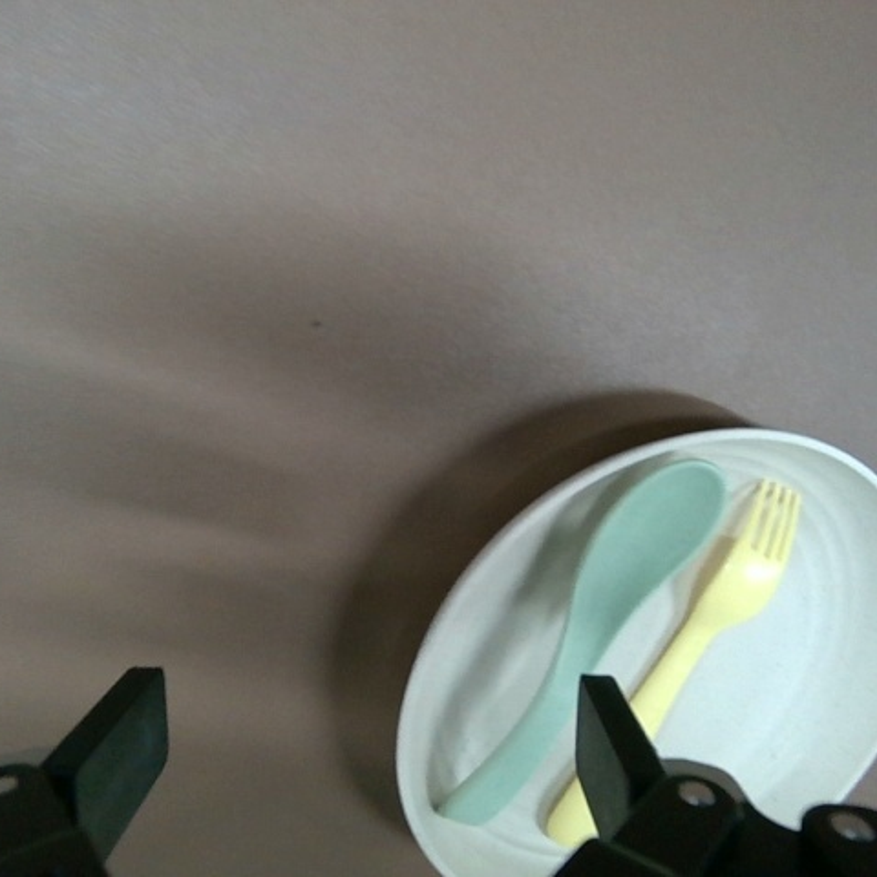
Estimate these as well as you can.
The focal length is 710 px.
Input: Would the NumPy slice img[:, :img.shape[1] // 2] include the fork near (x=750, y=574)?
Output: no
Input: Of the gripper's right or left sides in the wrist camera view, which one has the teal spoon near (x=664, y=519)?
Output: right
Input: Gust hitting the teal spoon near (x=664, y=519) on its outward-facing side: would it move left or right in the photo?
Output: left
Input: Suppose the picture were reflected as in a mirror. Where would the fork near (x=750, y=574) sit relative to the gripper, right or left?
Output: left
